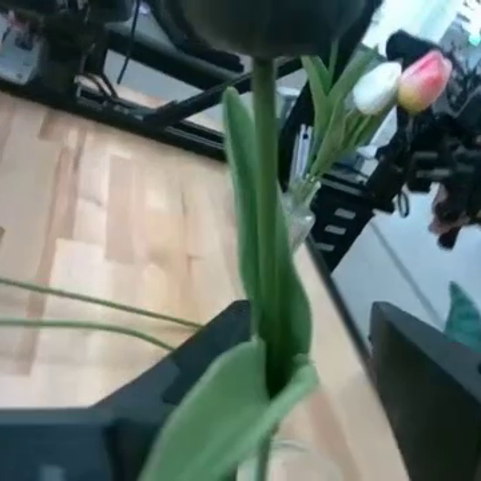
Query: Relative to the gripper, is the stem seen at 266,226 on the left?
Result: yes
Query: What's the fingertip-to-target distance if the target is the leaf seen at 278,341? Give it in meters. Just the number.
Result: 0.015
